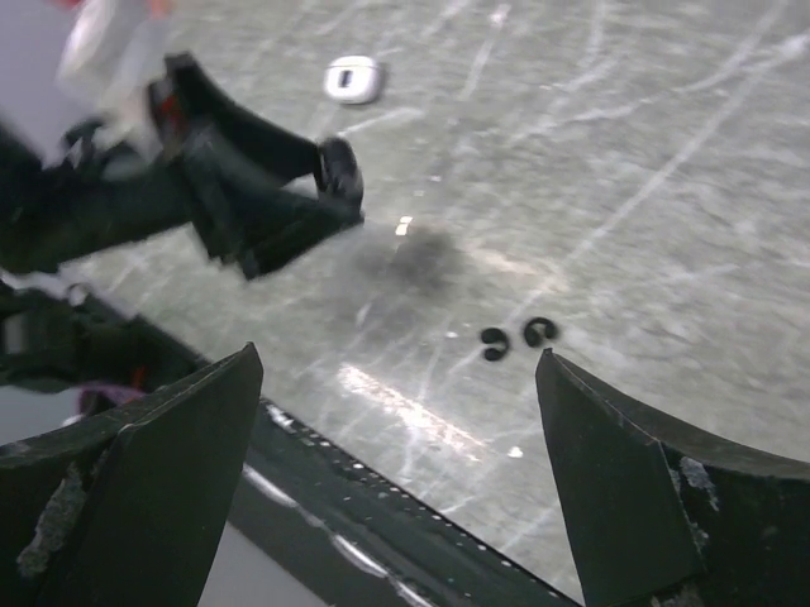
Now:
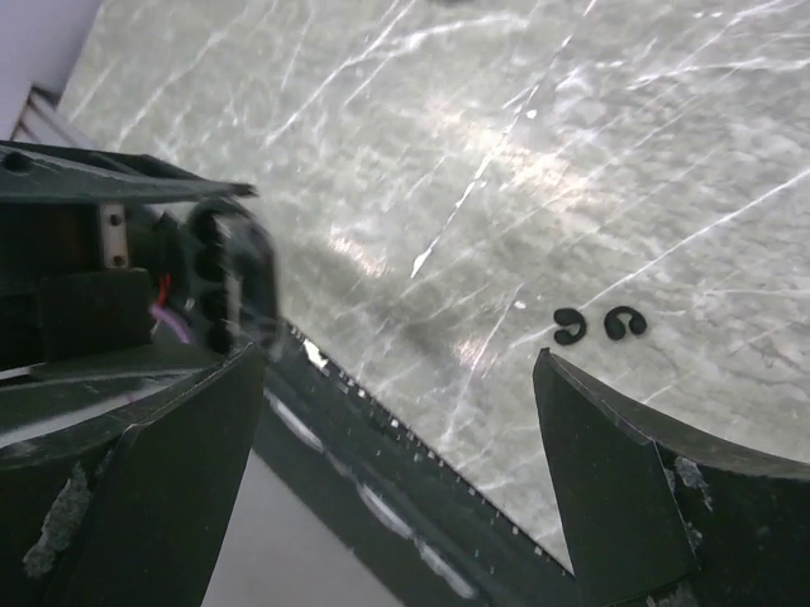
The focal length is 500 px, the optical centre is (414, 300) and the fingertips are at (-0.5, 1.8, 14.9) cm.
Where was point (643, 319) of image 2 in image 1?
[554, 325]
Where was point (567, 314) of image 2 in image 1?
[491, 333]
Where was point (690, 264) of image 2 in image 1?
[582, 273]
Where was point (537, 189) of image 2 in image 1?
[450, 235]
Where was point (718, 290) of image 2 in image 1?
[608, 289]
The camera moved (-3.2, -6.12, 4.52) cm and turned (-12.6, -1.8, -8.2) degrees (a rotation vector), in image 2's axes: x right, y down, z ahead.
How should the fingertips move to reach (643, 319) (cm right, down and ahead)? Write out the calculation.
In image 1: (554, 325)
Lens distortion: small
Without the rotation = (554, 325) rotated by (12.6, 1.8, 8.2) degrees = (575, 236)
Shift in y = 236 − 319 = -83 px
Pixels from centre = 236 − 300 = -64 px
Depth = (focal length × move down − pixels from centre × move ahead) ÷ shift = (500 × (-6.12) − (-64) × 4.52) ÷ (-83) = (-3060 − (-289.28)) ÷ (-83) = -2770.72 ÷ (-83) = 33.4 cm
Right of the camera = (x − centre x) × depth ÷ focal length = (643 − 414) × 33.4 ÷ 500 = 15.3 cm
Down from the camera = (y − centre y) × depth ÷ focal length = (319 − 300) × 33.4 ÷ 500 = 1.3 cm
From the fingertips = (right, down, depth) − fingertips = (15.3, 1.3, 33.4) − (-0.5, 1.8, 14.9) = (15.8, -0.5, 18.5) cm
Between the fingers? no
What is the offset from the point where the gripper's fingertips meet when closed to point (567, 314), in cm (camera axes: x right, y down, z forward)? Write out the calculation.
In image 1: (491, 333)
Lens distortion: small
Without the rotation = (491, 333) rotated by (12.6, 1.8, 8.2) degrees = (510, 235)
Shift in y = 235 − 314 = -79 px
Pixels from centre = 235 − 300 = -65 px
Depth = (focal length × move down − pixels from centre × move ahead) ÷ shift = (500 × (-6.12) − (-65) × 4.52) ÷ (-79) = (-3060 − (-293.8)) ÷ (-79) = -2766.2 ÷ (-79) = 35.0 cm
Right of the camera = (x − centre x) × depth ÷ focal length = (567 − 414) × 35.0 ÷ 500 = 10.7 cm
Down from the camera = (y − centre y) × depth ÷ focal length = (314 − 300) × 35.0 ÷ 500 = 1.0 cm
From the fingertips = (right, down, depth) − fingertips = (10.7, 1.0, 35.0) − (-0.5, 1.8, 14.9) = (11.2, -0.8, 20.1) cm
Between the fingers? no
